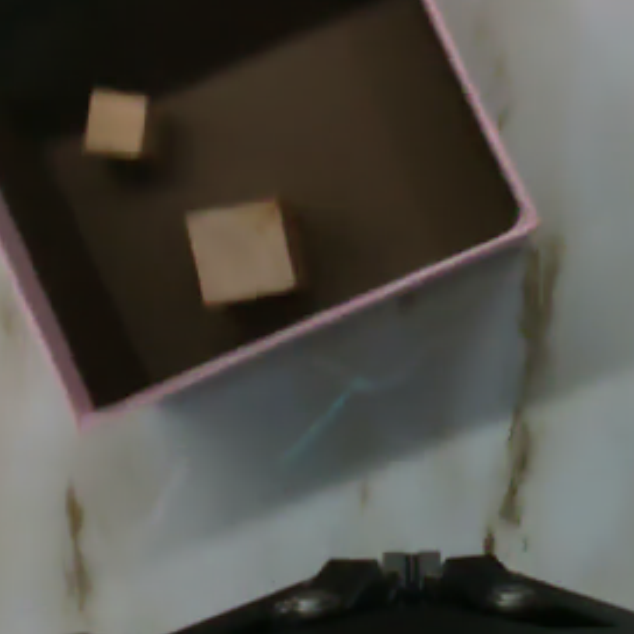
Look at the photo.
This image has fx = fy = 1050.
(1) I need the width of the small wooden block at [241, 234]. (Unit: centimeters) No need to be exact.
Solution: That'd be about 3 centimeters.
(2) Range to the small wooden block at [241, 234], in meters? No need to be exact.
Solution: It's about 0.34 meters away.
